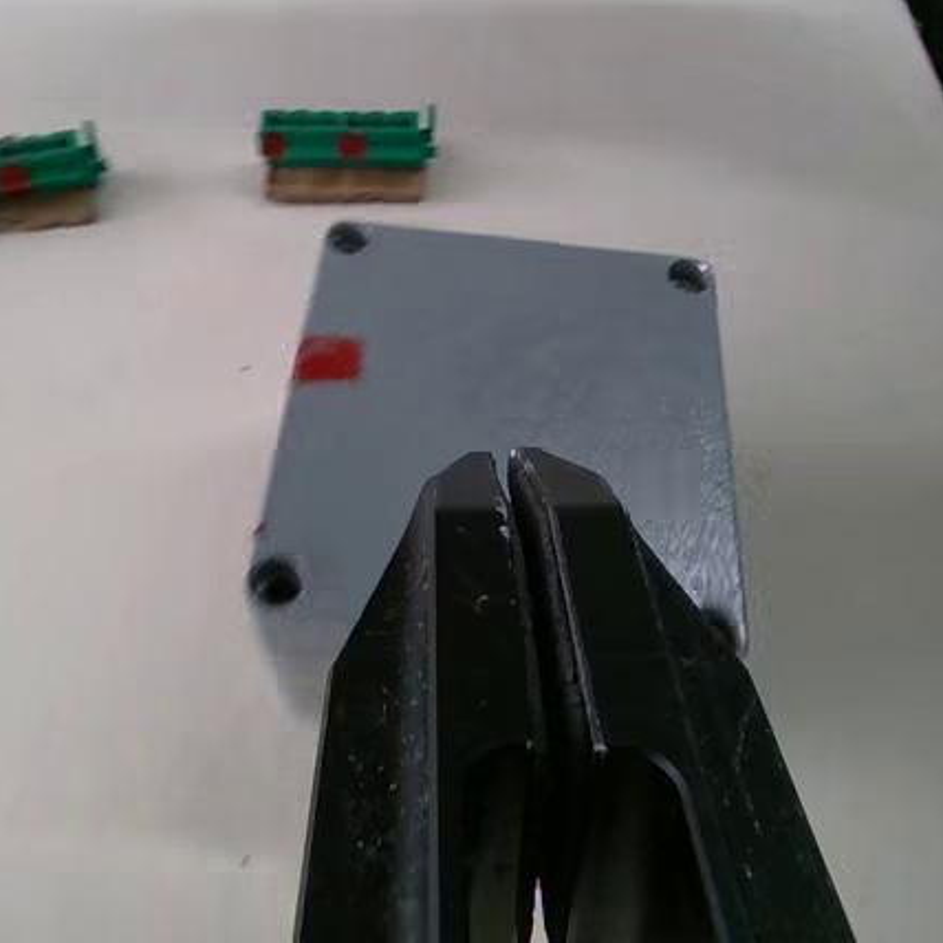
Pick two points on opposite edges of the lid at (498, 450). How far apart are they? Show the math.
Actual span ≈ 7.2 cm
Endpoints: (270, 471), (729, 430)
Apparent span = √((729 − 270)² + (471 − 430)²) = 461 px
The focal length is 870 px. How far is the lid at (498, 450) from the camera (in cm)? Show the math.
Distance from the camera = focal length × actual span ÷ apparent span = 870 × 7.2 ÷ 461 = 13.6 cm
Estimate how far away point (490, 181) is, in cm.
25.1
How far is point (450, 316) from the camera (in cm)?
15.0
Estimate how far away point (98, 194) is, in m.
0.241
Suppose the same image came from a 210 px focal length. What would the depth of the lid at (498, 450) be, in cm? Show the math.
Distance from the camera = focal length × actual span ÷ apparent span = 210 × 7.2 ÷ 461 = 3.3 cm
